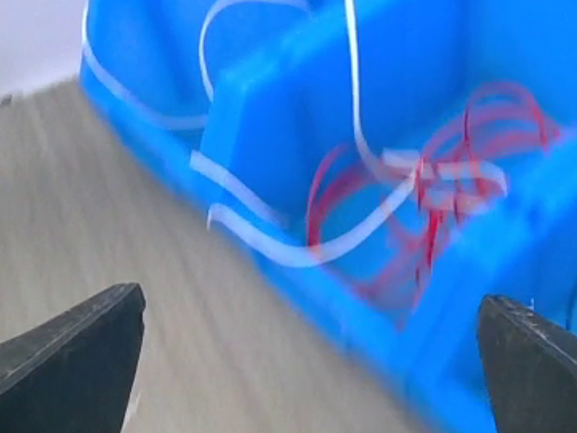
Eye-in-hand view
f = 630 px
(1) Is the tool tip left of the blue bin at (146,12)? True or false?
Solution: False.
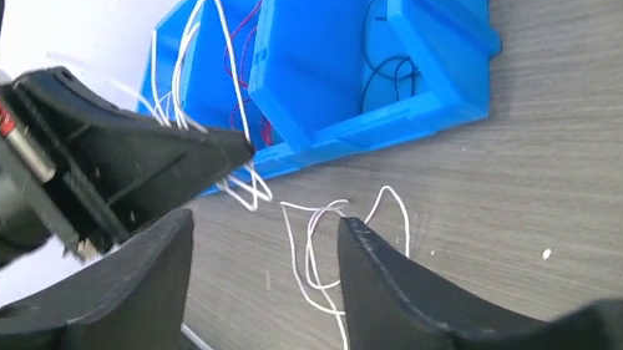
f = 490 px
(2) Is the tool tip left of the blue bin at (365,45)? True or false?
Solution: True.
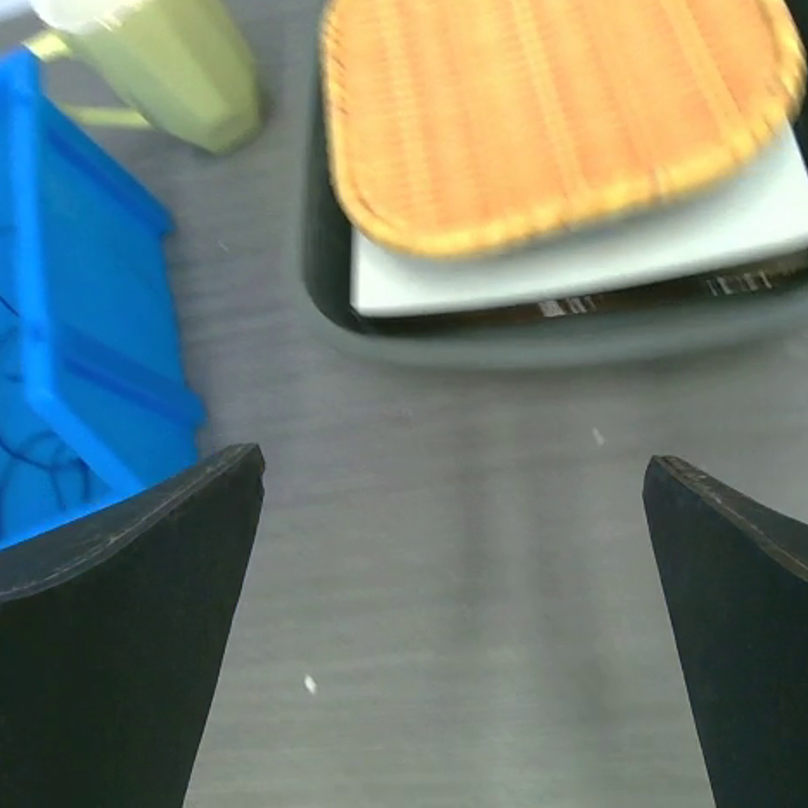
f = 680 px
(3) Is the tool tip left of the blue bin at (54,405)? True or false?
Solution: False.
